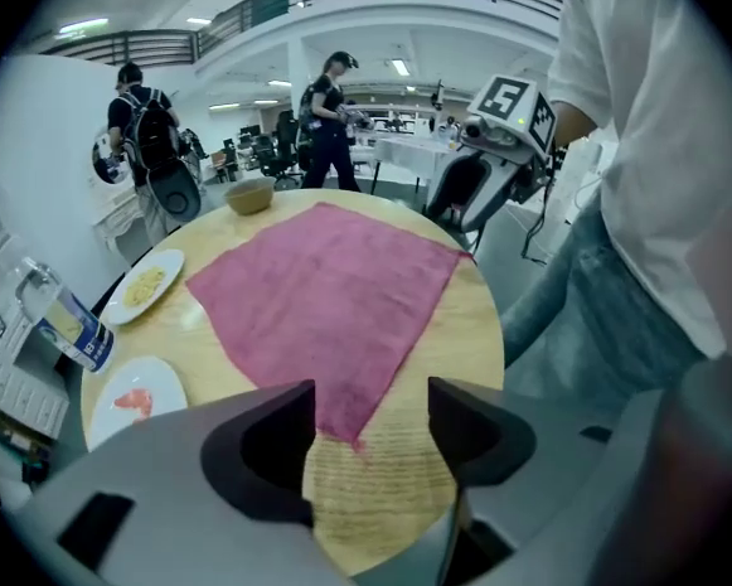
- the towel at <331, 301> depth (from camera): 18.9cm
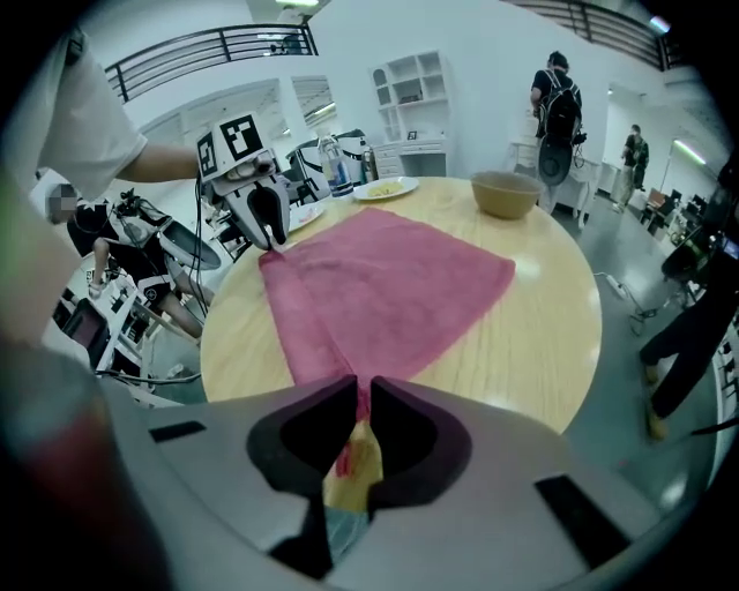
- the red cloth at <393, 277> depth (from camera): 17.9cm
